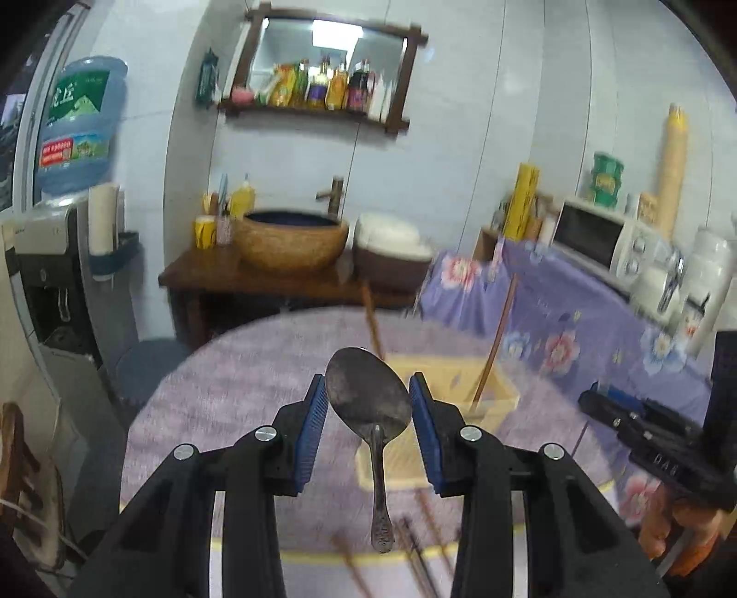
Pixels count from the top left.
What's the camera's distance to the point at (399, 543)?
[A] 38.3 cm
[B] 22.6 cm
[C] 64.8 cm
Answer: [B]
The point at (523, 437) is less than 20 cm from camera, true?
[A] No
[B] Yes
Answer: [A]
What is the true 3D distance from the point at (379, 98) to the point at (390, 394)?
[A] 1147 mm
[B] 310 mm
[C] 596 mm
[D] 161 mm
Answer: [A]
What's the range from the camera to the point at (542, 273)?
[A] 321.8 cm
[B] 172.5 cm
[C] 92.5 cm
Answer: [C]
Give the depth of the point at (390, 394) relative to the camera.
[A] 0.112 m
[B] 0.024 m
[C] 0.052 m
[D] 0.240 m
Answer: [A]
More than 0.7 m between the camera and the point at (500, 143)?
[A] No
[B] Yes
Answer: [B]
